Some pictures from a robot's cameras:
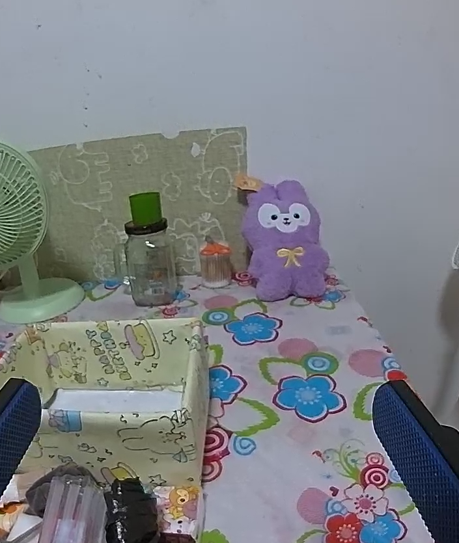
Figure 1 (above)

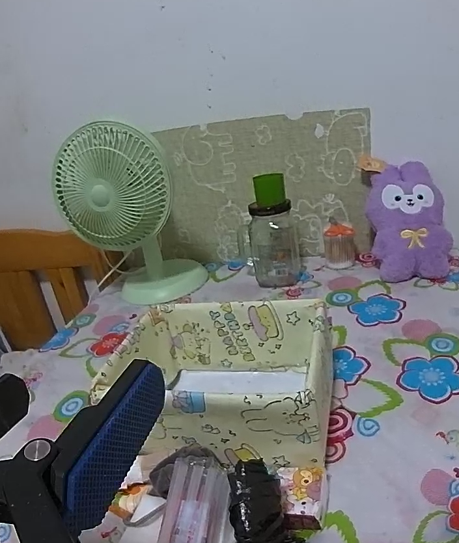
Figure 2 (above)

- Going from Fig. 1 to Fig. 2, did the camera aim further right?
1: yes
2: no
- 2
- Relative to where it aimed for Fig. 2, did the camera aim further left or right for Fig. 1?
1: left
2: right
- 2
